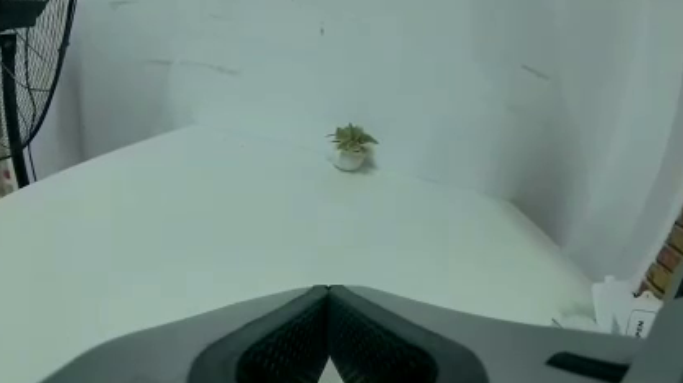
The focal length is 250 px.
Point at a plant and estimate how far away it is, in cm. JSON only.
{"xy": [352, 139], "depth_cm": 44.8}
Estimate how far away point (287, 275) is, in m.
0.19
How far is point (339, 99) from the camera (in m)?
0.49
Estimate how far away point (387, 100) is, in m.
0.48
